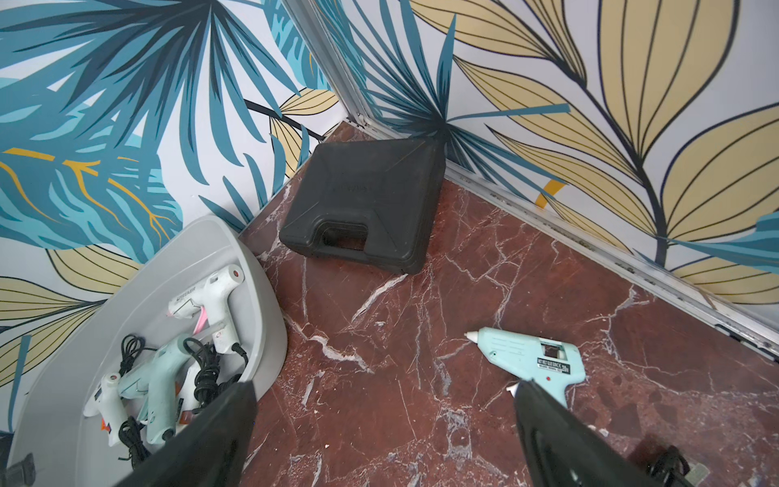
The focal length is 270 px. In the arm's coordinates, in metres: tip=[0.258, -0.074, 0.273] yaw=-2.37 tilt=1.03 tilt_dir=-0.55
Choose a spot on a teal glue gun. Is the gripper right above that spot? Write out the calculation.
Teal glue gun: pixel (545, 360)
Spot straight below the gripper: (474, 405)
Offset right in the picture: about 0.079 m
Offset up in the picture: about 0.036 m
Picture right, in the arm's axes = (cos(yaw), sin(yaw)) = (cos(-2.37), sin(-2.37)) = (-0.717, -0.697)
Picture up, in the arm's axes = (-sin(yaw), cos(yaw)) = (0.697, -0.717)
Move = offset right * picture right + offset up * picture up = 0.079 * (-0.717, -0.697) + 0.036 * (0.697, -0.717) = (-0.032, -0.081) m
New position = tip + move = (0.258, -0.074) + (-0.032, -0.081) = (0.226, -0.155) m
Length of the move = sqrt((-0.032)^2 + (-0.081)^2) = 0.087 m
Lined up (within 0.02 m)? 0.087 >= 0.02, so no
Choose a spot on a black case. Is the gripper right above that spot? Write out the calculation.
Black case: pixel (361, 214)
Spot straight below the gripper: (474, 405)
Offset right in the picture: about -0.111 m
Offset up in the picture: about 0.220 m
Picture right, in the arm's axes = (cos(yaw), sin(yaw)) = (cos(-2.37), sin(-2.37)) = (-0.717, -0.697)
Picture up, in the arm's axes = (-sin(yaw), cos(yaw)) = (0.697, -0.717)
Move = offset right * picture right + offset up * picture up = -0.111 * (-0.717, -0.697) + 0.220 * (0.697, -0.717) = (0.233, -0.080) m
New position = tip + move = (0.258, -0.074) + (0.233, -0.080) = (0.491, -0.154) m
Length of the move = sqrt(0.233^2 + (-0.080)^2) = 0.246 m
Lined up (within 0.02 m)? 0.246 >= 0.02, so no
